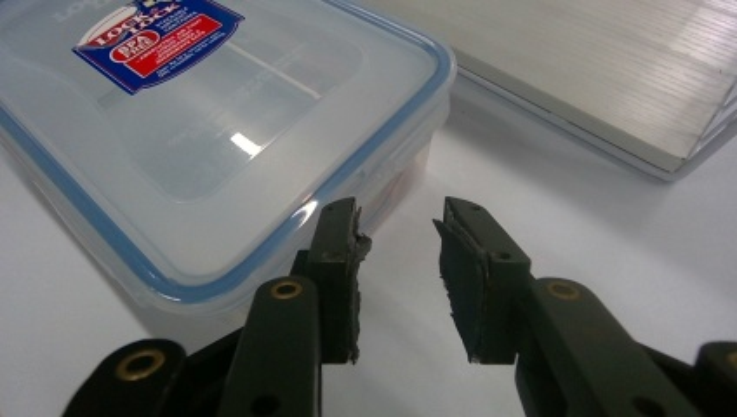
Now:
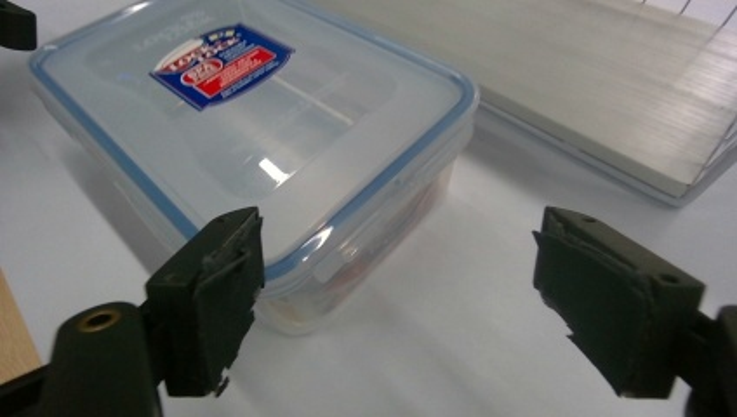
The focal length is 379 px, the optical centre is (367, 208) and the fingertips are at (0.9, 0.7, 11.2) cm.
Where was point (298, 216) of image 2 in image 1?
[250, 216]
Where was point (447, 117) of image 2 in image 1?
[420, 93]
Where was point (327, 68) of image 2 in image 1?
[288, 37]
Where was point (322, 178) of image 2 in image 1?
[280, 168]
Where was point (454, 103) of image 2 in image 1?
[429, 76]
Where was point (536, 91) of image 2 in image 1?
[521, 57]
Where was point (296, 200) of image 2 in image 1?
[250, 195]
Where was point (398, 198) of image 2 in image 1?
[363, 194]
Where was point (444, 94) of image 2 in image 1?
[418, 65]
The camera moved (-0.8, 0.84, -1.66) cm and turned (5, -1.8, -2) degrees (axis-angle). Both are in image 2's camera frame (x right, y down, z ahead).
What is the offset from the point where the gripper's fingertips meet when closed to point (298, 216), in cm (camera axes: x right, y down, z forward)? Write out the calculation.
In image 1: (250, 216)
Lens distortion: small
With the camera's turn undone = (250, 216) rotated by (-5, 1.8, 2) degrees = (262, 245)
Shift in x = 262 - 298 = -36 px
Pixels from centre = 262 - 367 = -105 px
Depth = (focal length × move right - pixels from centre × move ahead) / shift = (379 × (-0.8) - (-105) × (-1.66)) / (-36) = (-303.2 - 174.3) / (-36) = -477.5 / (-36) = 13.3 cm
Right of the camera = (x - centre x) × depth / focal length = (298 - 367) × 13.3 / 379 = -2.4 cm
Down from the camera = (y - centre y) × depth / focal length = (216 - 208) × 13.3 / 379 = 0.3 cm
From the fingertips = (right, down, depth) - fingertips = (-2.4, 0.3, 13.3) - (0.9, 0.7, 11.2) = (-3.3, -0.4, 2.1) cm
Between the fingers? no
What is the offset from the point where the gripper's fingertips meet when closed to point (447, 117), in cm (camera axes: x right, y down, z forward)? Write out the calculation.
In image 1: (420, 93)
Lens distortion: small
With the camera's turn undone = (420, 93) rotated by (-5, 1.8, 2) degrees = (434, 130)
Shift in x = 434 - 447 = -13 px
Pixels from centre = 434 - 367 = 67 px
Depth = (focal length × move right - pixels from centre × move ahead) / shift = (379 × (-0.8) - 67 × (-1.66)) / (-13) = (-303.2 - (-111.22)) / (-13) = -191.98 / (-13) = 14.8 cm
Right of the camera = (x - centre x) × depth / focal length = (447 - 367) × 14.8 / 379 = 3.1 cm
Down from the camera = (y - centre y) × depth / focal length = (117 - 208) × 14.8 / 379 = -3.6 cm
From the fingertips = (right, down, depth) - fingertips = (3.1, -3.6, 14.8) - (0.9, 0.7, 11.2) = (2.2, -4.3, 3.6) cm
Between the fingers? no
